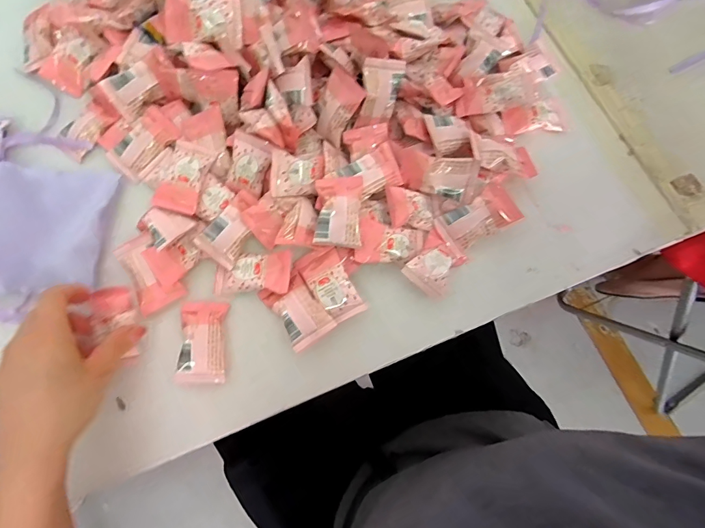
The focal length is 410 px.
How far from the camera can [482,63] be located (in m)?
0.42

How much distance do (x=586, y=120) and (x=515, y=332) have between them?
0.78 m

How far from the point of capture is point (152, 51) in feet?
1.21

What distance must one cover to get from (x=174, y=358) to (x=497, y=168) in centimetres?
33.5

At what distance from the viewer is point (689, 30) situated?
497 mm

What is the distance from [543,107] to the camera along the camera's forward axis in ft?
1.38

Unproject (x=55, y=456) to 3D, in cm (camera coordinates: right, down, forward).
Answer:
(-19.3, 12.5, 24.3)

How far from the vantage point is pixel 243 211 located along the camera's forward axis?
35.8 cm

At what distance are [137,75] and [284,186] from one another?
0.594ft

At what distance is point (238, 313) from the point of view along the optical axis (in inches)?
13.76

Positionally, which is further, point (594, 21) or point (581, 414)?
point (581, 414)

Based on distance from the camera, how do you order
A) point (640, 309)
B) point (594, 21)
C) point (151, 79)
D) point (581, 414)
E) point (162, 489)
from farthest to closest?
point (640, 309), point (581, 414), point (162, 489), point (594, 21), point (151, 79)

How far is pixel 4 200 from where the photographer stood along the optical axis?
1.108 feet

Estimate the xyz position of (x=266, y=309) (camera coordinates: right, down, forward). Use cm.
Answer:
(-7.8, 4.1, 35.6)

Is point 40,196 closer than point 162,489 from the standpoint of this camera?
Yes

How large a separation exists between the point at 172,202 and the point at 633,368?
3.947 ft

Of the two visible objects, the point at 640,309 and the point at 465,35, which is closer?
the point at 465,35

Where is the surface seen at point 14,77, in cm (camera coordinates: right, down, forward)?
(-36.6, -20.2, 40.1)

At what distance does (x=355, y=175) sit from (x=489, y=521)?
268 mm

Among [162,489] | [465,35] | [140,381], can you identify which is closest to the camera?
[140,381]

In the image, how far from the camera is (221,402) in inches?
12.91

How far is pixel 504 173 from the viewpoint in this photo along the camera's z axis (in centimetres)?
39.3

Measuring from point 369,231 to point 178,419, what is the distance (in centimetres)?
22.9
